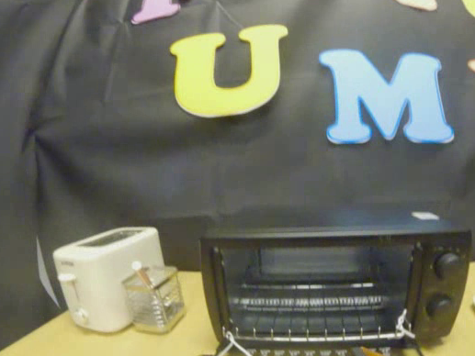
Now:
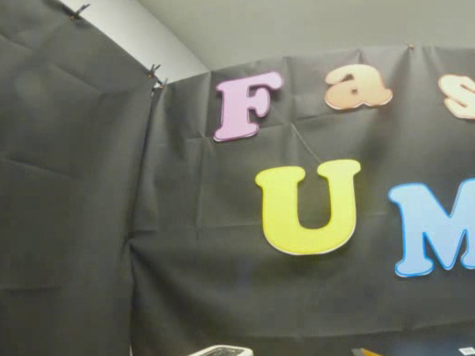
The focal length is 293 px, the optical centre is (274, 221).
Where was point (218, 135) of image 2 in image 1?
[136, 18]
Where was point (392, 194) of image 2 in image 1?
[323, 57]
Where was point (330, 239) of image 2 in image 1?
[249, 98]
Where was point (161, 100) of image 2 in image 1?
[83, 3]
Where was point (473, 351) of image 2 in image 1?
[432, 216]
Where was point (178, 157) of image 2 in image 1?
[92, 43]
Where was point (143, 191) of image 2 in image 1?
[54, 81]
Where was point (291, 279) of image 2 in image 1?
[205, 146]
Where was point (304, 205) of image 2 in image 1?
[222, 67]
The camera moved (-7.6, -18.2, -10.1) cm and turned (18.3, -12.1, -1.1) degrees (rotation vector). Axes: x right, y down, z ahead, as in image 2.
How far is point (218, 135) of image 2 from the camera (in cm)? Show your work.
Same point in image 1: (136, 18)
Lens distortion: too large to triangulate
Estimated depth ≈ 123.5 cm
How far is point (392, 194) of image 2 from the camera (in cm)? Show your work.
Same point in image 1: (323, 57)
Lens distortion: too large to triangulate
Estimated depth ≈ 91.4 cm
